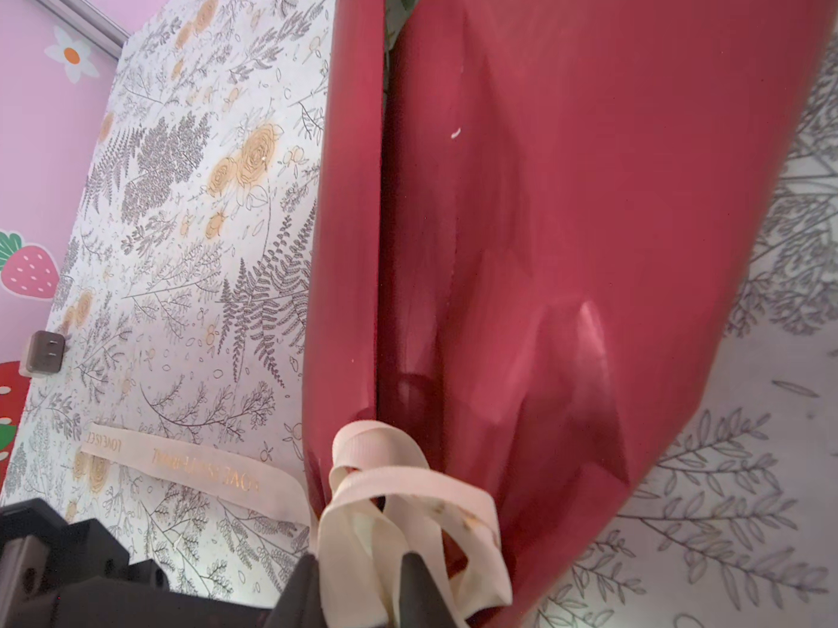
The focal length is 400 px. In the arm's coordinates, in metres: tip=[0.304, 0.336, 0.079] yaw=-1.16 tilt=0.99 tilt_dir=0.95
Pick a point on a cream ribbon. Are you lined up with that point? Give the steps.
Cream ribbon: pixel (376, 474)
Spot straight below the gripper: (466, 549)
Error right in the image ≈ 0.009 m (measured in the arm's xy plane; from this camera angle, the point appears left of the landing spot)
Error up in the image ≈ 0.021 m
Image right, in the arm's axes = (cos(yaw), sin(yaw)) = (cos(-1.16), sin(-1.16)) = (0.399, -0.917)
Image up, in the arm's axes = (-sin(yaw), cos(yaw)) = (0.917, 0.399)
Move = error right × image right + error up × image up = 0.009 × (0.399, -0.917) + 0.021 × (0.917, 0.399) = (0.023, 0.000) m
New position = tip + move = (0.304, 0.336) + (0.023, 0.000) = (0.327, 0.336) m
Length of the move = √(0.023² + 0.000²) = 0.023 m
Lined up (within 0.02 m)? 0.023 ≥ 0.02, so no
